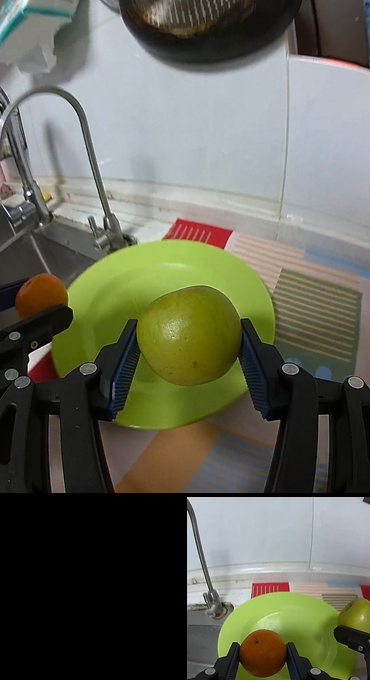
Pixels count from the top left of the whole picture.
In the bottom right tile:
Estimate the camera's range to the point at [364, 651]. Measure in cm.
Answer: 8.6
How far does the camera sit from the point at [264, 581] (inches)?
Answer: 13.3
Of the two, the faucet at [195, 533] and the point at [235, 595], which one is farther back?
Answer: point at [235, 595]
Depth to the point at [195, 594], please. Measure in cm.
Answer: 32.8
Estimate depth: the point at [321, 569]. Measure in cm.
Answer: 34.6
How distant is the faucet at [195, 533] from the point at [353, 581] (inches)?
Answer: 15.4
